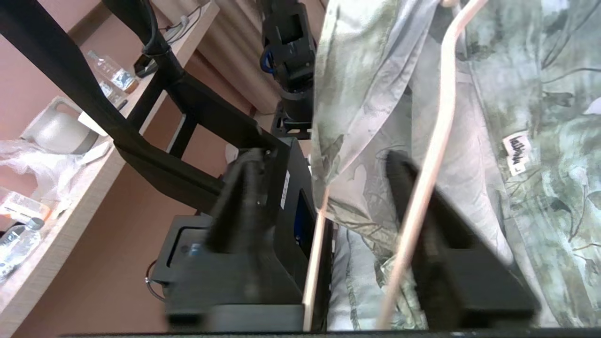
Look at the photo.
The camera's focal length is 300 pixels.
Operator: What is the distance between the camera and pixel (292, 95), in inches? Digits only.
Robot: 23.0
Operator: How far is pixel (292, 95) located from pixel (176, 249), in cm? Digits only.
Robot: 35.3
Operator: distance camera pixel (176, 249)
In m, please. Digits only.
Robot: 0.530
